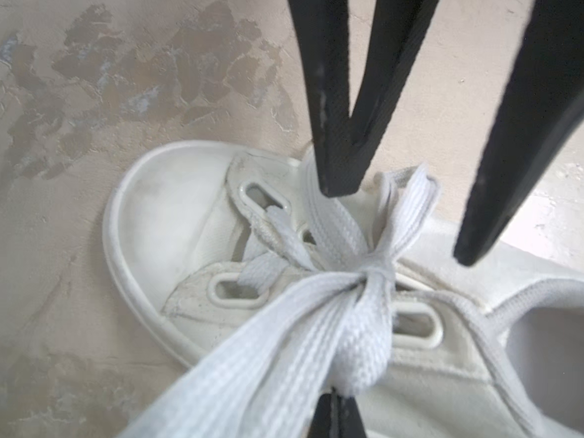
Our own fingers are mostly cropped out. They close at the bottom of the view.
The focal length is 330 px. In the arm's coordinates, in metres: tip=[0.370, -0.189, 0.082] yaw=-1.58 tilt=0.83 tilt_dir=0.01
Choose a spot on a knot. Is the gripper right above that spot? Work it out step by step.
Knot: at (375, 277)
Where the gripper would land: (337, 391)
Error right in the picture ≈ 0.012 m
Error up in the picture ≈ 0.034 m
Picture right, in the arm's axes = (cos(yaw), sin(yaw)) = (cos(-1.58), sin(-1.58)) = (-0.009, -1.000)
Picture up, in the arm's axes = (-sin(yaw), cos(yaw)) = (1.000, -0.009)
Move = error right * picture right + error up * picture up = 0.012 * (-0.009, -1.000) + 0.034 * (1.000, -0.009) = (0.034, -0.012) m
New position = tip + move = (0.370, -0.189) + (0.034, -0.012) = (0.404, -0.201) m
Length of the move = sqrt(0.034^2 + (-0.012)^2) = 0.036 m
Lined up (within 0.02 m)? 0.036 >= 0.02, so no
